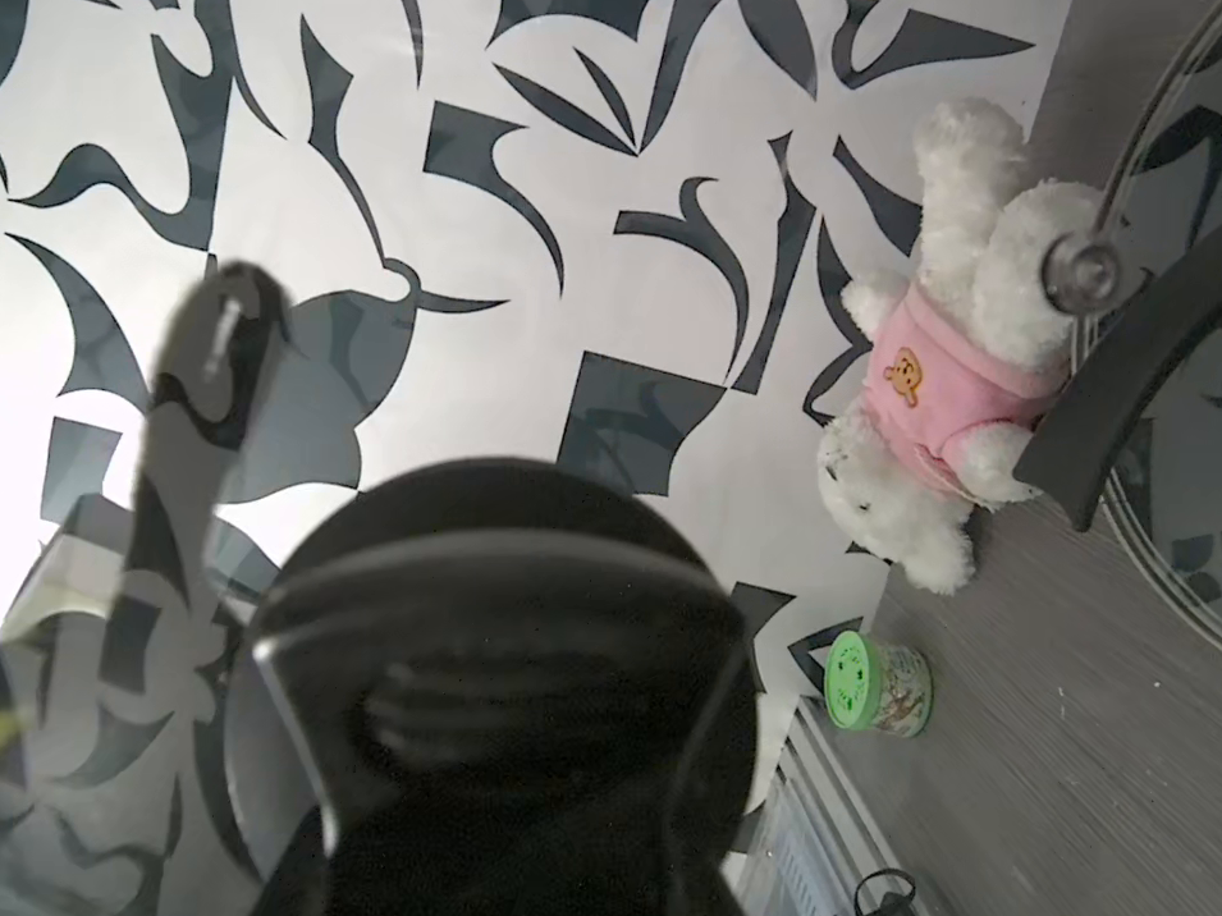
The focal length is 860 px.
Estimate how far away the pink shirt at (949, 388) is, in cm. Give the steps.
Actual size ≈ 8.7 cm
Opposite edges: (904, 462), (975, 348)
Apparent size = √((975 − 904)² + (462 − 348)²) = 134 px
Depth = focal length × actual size / apparent size = 860 × 8.7 / 134 = 55.8 cm
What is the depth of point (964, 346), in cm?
54.6
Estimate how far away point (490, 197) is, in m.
0.73
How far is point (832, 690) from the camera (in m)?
0.68
